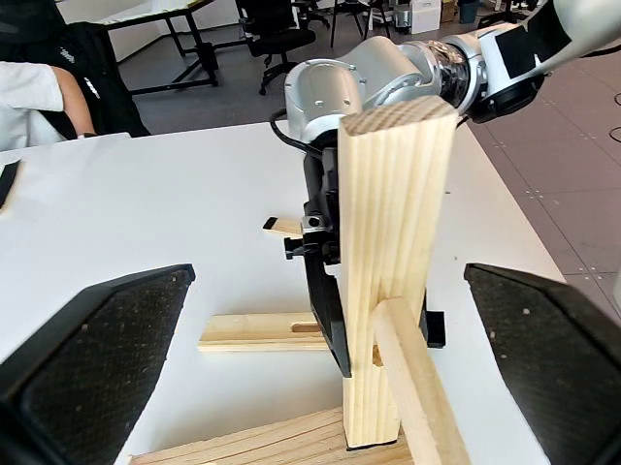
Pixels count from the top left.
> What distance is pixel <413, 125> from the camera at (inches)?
The camera is 3.9 in from pixel <413, 125>.
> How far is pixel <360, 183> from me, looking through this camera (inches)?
Roughly 4.3 in from the viewpoint.
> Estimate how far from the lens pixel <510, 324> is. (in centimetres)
Around 7.5 cm.
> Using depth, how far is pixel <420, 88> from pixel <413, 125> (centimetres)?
It comes to 19.5 cm.
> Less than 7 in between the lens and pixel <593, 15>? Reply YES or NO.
NO.
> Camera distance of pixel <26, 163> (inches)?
26.7 in.
